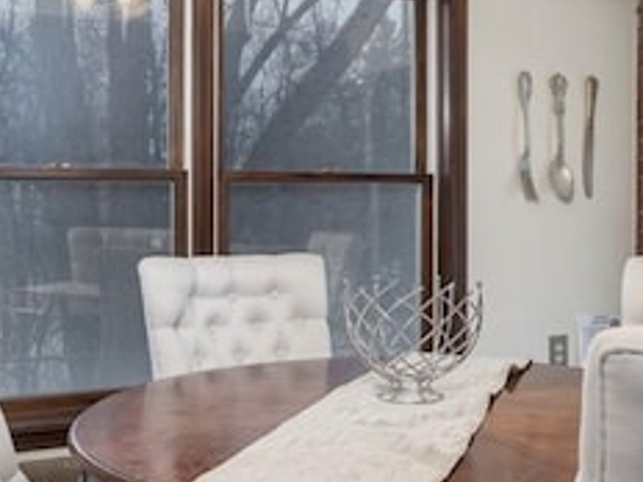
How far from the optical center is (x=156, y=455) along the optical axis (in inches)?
59.7

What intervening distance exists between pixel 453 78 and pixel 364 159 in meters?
0.45

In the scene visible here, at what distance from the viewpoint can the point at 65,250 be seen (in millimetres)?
2886

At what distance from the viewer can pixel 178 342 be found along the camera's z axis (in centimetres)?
250

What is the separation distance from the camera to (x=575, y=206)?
3.66 metres

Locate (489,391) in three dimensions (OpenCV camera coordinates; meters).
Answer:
(0.37, 0.33, 1.98)

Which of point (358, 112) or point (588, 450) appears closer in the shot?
point (588, 450)

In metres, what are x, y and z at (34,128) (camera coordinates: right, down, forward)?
(-0.90, -0.36, 2.83)

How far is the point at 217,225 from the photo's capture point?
10.0ft

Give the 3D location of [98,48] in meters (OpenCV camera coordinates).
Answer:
(-0.72, -0.63, 2.91)

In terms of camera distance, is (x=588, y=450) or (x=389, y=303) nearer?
(x=588, y=450)

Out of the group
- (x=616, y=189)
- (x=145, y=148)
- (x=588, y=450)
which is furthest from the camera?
(x=616, y=189)

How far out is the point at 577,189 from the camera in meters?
3.66

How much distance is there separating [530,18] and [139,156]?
5.43 feet

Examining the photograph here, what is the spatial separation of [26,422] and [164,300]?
65cm

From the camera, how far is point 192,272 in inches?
100

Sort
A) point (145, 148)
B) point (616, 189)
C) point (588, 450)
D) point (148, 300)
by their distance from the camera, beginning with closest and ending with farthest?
point (588, 450) → point (148, 300) → point (145, 148) → point (616, 189)

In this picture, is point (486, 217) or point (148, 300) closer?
point (148, 300)

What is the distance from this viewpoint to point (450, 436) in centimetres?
162

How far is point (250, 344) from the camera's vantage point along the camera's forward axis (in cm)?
260

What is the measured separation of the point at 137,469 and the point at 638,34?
307 centimetres

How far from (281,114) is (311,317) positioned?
86cm

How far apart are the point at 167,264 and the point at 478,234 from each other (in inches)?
55.3
